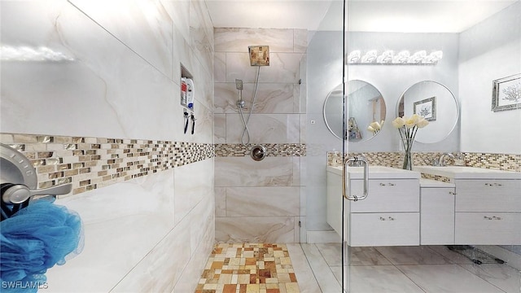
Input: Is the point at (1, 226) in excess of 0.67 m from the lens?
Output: yes
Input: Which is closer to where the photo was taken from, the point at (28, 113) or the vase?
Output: the point at (28, 113)
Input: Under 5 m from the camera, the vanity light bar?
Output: yes
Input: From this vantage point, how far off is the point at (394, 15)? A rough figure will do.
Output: 2.9 m
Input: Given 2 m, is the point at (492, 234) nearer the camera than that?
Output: no
